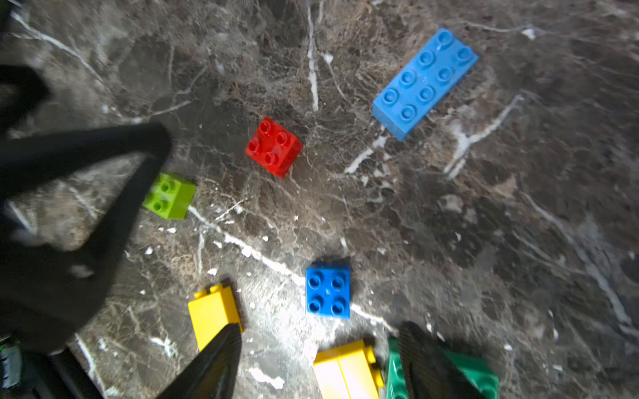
Input: Moving left or right — which one takes the gripper toward the yellow brick near [345, 370]?
(a) left
(b) right
Output: (b)
Input: With the gripper heading straight on, would it miss the small blue brick near [327, 289] by more than 1.9 centimetres?
(a) Yes
(b) No
Output: (a)
Input: The yellow brick near [345, 370] won't move. To reach it, does the small blue brick near [327, 289] go up or down in the image?
(a) up
(b) down
Output: (b)
